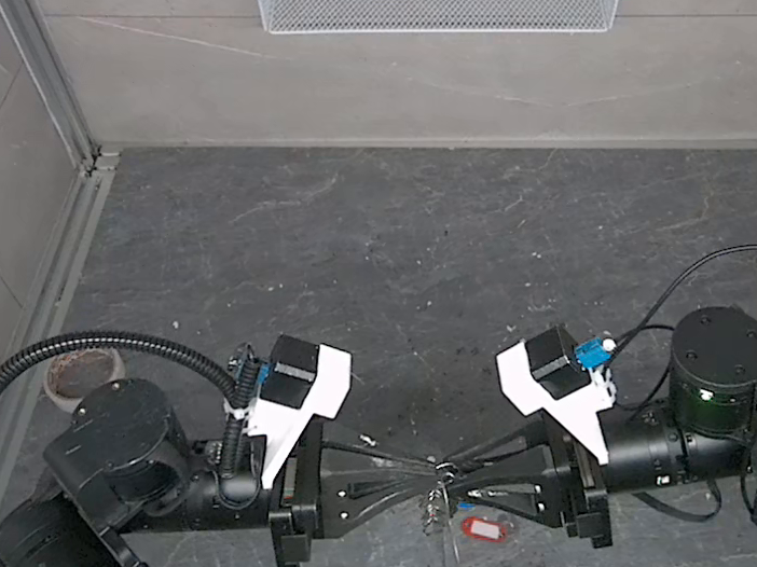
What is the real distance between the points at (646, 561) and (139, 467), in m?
0.614
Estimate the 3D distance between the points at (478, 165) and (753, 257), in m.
0.415
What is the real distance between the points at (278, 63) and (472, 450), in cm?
76.9
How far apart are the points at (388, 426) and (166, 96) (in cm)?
61.3
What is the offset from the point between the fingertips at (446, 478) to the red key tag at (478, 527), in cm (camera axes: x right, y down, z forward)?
4.3, 16.3, 32.3
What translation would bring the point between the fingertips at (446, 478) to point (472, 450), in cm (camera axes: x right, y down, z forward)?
1.7, -2.0, -0.3
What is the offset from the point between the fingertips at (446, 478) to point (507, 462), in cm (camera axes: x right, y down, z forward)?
3.8, -1.9, -2.7
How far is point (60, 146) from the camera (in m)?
1.216
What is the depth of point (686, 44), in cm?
111.7
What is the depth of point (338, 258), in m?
1.094
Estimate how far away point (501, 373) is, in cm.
47.3
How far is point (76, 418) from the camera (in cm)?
44.5
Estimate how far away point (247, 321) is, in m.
1.030
